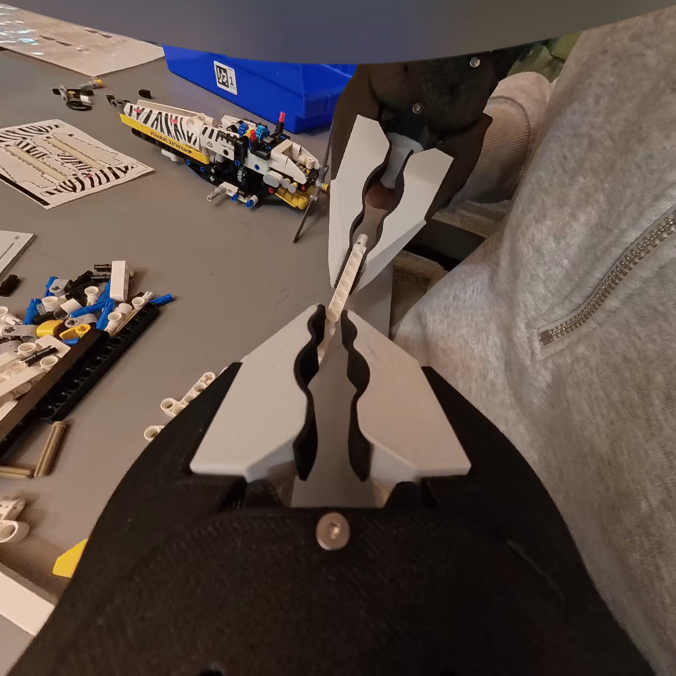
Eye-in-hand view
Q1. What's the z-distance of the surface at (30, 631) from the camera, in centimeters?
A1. 9.9 centimeters.

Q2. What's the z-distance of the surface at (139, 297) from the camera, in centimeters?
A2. 19.6 centimeters.

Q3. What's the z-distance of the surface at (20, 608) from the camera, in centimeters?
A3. 10.1 centimeters.

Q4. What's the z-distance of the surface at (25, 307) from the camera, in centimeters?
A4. 18.2 centimeters.

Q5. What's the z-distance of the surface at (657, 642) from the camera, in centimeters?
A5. 8.5 centimeters.

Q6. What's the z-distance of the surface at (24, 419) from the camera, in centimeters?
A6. 13.8 centimeters.

